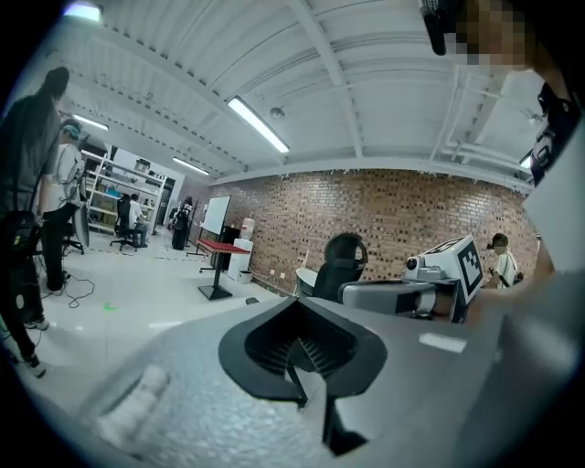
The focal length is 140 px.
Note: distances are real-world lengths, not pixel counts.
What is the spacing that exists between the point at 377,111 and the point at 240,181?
357.5 cm

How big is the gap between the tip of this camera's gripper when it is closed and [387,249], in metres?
2.003

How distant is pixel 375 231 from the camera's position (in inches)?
70.01

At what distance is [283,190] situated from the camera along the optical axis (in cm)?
279.0

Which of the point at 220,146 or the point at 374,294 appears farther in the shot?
the point at 220,146

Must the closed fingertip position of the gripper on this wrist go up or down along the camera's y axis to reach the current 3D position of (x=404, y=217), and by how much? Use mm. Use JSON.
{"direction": "up", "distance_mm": 215}

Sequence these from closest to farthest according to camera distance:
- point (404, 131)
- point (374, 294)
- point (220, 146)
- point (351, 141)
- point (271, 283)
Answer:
point (374, 294) < point (404, 131) < point (351, 141) < point (271, 283) < point (220, 146)

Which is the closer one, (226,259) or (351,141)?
(351,141)

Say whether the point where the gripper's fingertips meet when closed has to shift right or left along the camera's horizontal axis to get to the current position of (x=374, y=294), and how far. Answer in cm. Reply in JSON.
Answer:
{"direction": "right", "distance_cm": 7.4}

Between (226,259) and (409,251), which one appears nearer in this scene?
(409,251)

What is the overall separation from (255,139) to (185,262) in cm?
295.2

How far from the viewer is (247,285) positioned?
2.442m

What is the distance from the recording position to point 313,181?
2470mm

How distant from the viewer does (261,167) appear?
132.45 inches

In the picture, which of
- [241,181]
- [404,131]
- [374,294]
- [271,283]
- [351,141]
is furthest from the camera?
[241,181]

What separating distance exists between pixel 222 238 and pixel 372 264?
2.932m

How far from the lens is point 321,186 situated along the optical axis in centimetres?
235.9

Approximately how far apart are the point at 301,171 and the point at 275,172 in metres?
0.702

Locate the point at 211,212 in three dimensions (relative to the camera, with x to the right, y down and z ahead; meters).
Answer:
(-2.033, -0.404, 3.110)

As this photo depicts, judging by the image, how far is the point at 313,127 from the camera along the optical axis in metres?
1.934

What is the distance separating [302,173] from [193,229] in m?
4.497

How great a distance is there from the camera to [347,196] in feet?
6.827

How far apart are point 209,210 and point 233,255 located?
57.82 inches

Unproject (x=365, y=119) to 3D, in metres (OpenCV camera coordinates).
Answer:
(1.001, -1.541, 1.504)

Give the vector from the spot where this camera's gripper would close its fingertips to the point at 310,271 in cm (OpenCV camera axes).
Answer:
(24.0, 58.1, 189.9)

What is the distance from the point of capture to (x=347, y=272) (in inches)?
22.65

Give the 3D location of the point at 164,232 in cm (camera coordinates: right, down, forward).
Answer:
(-480.7, 14.3, 404.4)
